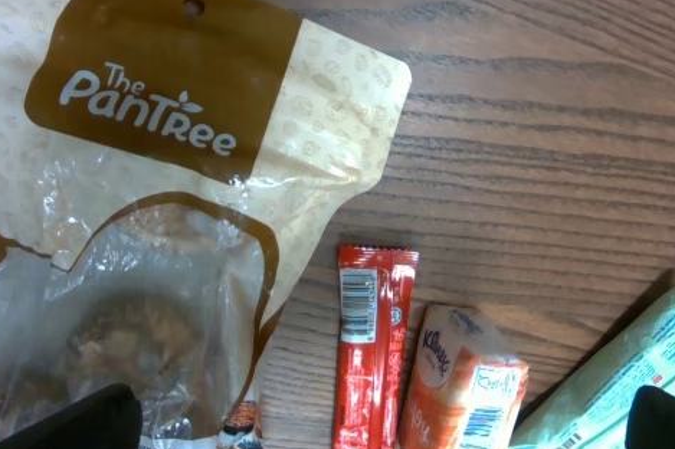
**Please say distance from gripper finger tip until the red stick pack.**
0.103 m

